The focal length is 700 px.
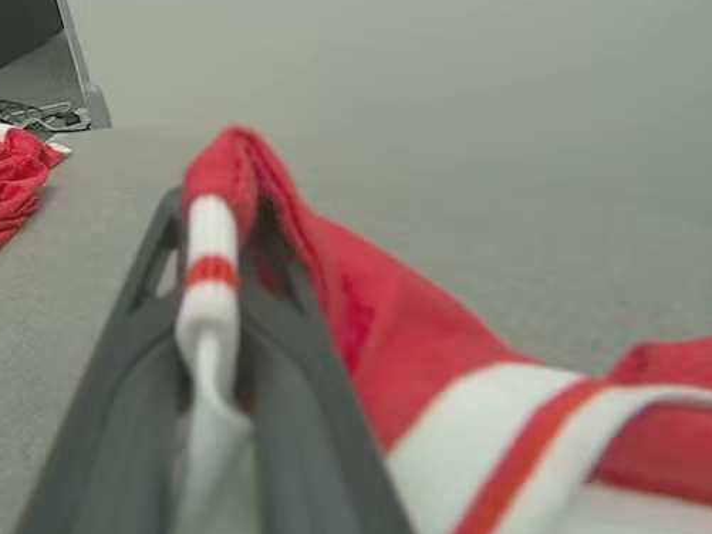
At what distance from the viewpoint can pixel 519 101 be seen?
0.679 metres

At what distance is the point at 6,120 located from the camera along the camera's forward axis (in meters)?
1.554

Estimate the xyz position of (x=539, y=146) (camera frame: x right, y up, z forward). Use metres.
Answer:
(0.172, 0.117, 0.694)

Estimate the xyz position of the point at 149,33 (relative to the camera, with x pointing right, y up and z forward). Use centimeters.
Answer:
(-28.4, 32.6, 90.5)

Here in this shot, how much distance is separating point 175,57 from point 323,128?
24.9 cm

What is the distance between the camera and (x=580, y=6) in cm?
60.2

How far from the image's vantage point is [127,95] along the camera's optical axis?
100.4 cm

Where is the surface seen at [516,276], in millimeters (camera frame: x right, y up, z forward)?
(73, -3, 347)

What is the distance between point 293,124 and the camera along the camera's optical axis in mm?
853

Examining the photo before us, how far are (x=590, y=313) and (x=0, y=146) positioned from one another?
1.360 feet

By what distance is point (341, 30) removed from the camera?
2.423 feet

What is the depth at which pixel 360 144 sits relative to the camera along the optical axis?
2.659 feet

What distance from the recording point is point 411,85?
28.82 inches

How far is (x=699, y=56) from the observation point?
580 mm
